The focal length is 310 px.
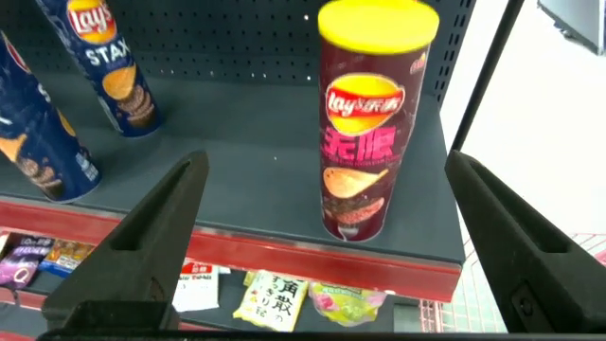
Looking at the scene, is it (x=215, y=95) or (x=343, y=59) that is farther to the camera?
(x=215, y=95)

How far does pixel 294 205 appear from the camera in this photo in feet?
1.128

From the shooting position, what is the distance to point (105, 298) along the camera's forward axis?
65mm

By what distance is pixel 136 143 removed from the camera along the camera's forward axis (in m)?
0.441

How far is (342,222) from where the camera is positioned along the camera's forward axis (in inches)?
11.21

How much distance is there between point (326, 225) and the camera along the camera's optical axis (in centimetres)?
30.9

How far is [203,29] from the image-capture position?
1.639ft

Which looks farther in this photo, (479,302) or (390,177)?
(479,302)

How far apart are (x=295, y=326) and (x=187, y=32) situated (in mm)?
601

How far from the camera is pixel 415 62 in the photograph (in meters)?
0.167

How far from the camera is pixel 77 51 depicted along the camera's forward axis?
35.2cm

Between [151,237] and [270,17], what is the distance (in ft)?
1.501

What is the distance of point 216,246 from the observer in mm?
327

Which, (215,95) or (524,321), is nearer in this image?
(524,321)

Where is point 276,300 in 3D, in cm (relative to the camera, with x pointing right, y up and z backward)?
(-5.8, -27.7, -67.1)

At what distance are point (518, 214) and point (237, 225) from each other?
10.81 inches

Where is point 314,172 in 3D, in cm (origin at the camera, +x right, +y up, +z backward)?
(1.5, -0.1, -37.8)

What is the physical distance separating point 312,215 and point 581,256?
10.31 inches

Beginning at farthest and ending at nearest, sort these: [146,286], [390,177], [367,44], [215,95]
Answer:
[215,95] → [390,177] → [367,44] → [146,286]

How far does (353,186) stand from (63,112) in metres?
0.525

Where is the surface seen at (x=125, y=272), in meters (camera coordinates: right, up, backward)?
(-0.041, -0.023, -0.071)

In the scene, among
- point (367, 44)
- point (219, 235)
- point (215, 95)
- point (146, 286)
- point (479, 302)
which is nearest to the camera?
point (146, 286)

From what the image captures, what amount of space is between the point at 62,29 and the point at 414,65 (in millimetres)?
379
